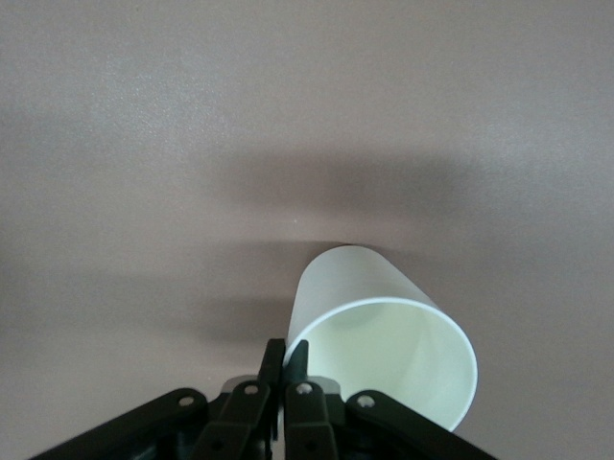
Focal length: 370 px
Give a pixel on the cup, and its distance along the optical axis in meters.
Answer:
[384, 344], 0.198 meters
